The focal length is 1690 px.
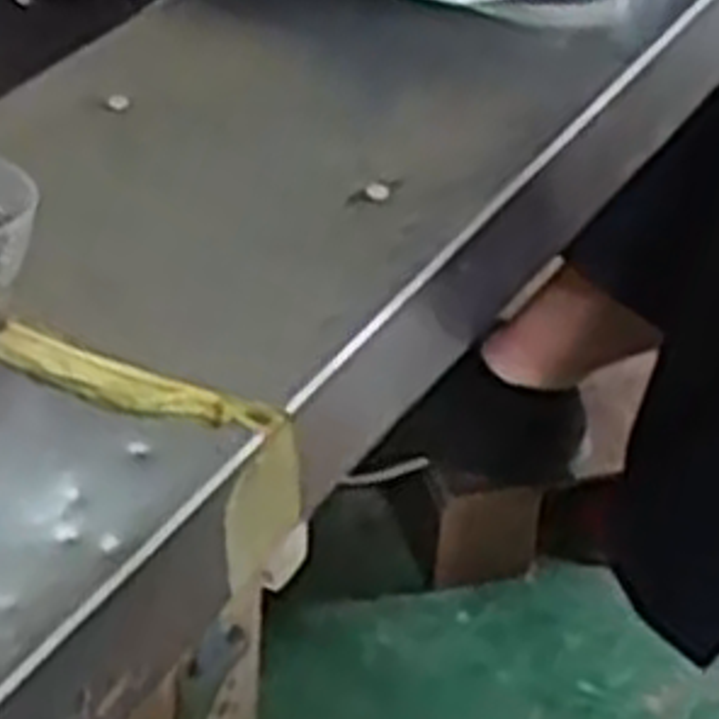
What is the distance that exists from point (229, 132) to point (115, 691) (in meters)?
0.338

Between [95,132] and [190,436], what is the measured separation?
218mm

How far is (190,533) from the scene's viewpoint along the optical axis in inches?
21.10

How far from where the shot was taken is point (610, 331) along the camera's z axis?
1.296 metres

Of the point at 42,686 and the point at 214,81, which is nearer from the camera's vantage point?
the point at 42,686

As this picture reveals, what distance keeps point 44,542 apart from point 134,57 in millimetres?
302

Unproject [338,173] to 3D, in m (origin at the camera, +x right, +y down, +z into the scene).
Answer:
(-0.008, -0.076, 0.688)

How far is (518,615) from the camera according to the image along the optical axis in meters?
1.488

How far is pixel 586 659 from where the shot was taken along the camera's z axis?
1461 mm

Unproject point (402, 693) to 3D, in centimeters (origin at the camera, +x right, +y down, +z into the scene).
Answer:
(3.3, 26.8, 140.0)

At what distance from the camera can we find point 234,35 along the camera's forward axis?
2.674 ft

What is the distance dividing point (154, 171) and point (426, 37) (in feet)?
0.621

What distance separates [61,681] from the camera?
493mm

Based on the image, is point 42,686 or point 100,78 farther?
point 100,78

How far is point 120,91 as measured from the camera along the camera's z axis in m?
0.736

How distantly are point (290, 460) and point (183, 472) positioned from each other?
0.047 meters

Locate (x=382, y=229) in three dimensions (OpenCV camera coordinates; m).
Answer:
(0.009, -0.052, 0.681)

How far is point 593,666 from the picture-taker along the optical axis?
145.0 centimetres

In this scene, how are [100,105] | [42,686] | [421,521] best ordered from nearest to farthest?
1. [42,686]
2. [100,105]
3. [421,521]

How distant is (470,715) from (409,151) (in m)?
0.789

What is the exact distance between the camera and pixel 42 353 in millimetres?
584

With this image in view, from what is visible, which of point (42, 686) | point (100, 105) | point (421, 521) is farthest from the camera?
point (421, 521)
